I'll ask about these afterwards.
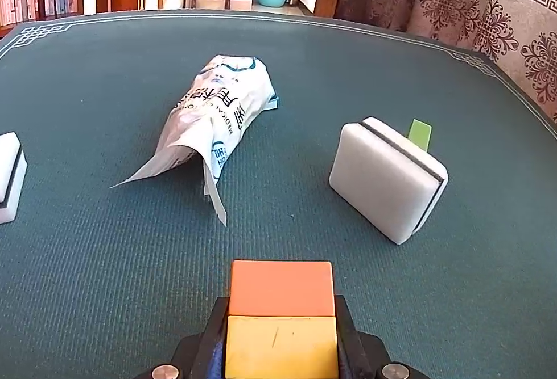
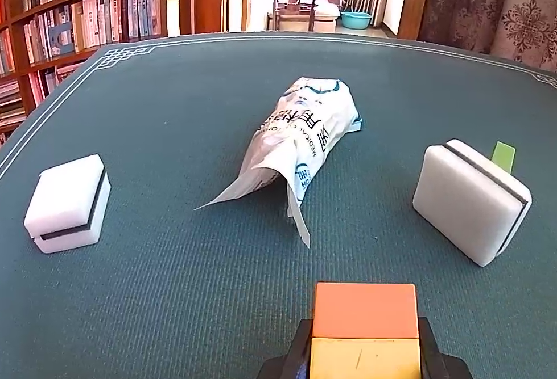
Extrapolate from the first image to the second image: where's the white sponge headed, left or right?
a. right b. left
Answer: a. right
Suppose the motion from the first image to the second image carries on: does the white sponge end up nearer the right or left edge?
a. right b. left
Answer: a. right
